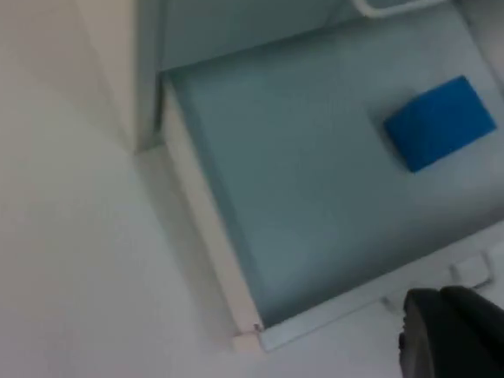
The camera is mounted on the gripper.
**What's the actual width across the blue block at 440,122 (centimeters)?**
5.1

